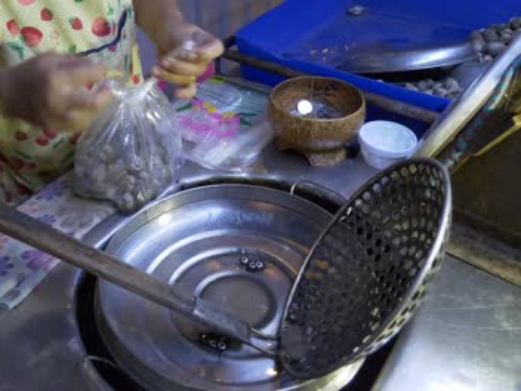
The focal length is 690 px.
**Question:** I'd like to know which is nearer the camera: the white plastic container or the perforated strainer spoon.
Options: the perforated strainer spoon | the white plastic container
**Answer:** the perforated strainer spoon

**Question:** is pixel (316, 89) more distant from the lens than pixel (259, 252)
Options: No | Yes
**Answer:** Yes

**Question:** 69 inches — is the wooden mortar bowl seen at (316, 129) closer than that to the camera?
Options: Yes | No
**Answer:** Yes

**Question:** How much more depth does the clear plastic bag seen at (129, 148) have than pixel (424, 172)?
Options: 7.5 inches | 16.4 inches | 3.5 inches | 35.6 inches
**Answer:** 7.5 inches

